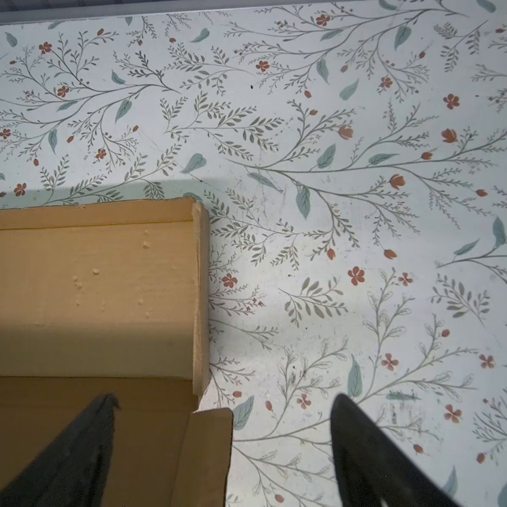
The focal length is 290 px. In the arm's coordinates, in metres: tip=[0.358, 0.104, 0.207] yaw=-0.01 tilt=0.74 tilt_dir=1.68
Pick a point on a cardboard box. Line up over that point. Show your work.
Cardboard box: pixel (61, 300)
Where the gripper would land: (241, 356)
Gap right in the picture ≈ -0.195 m
Gap up in the picture ≈ 0.055 m
Picture right, in the arm's axes = (cos(yaw), sin(yaw)) = (cos(-0.01), sin(-0.01)) = (1.000, -0.010)
Picture up, in the arm's axes = (-sin(yaw), cos(yaw)) = (0.010, 1.000)
Move = gap right * picture right + gap up * picture up = -0.195 * (1.000, -0.010) + 0.055 * (0.010, 1.000) = (-0.194, 0.057) m
Goal = tip + move = (0.358, 0.104) + (-0.194, 0.057) = (0.164, 0.161) m
Length of the move = sqrt((-0.194)^2 + 0.057^2) = 0.202 m
Lined up already (within 0.02 m)? 0.202 >= 0.02, so no
